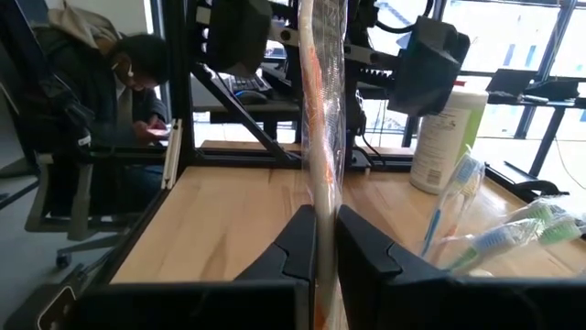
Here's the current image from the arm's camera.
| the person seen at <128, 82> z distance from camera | 1130 millimetres |
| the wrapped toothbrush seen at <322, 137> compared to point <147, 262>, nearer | the wrapped toothbrush seen at <322, 137> |
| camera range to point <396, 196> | 598 millimetres |
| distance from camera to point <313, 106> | 107 millimetres |
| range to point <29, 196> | 1940 millimetres |
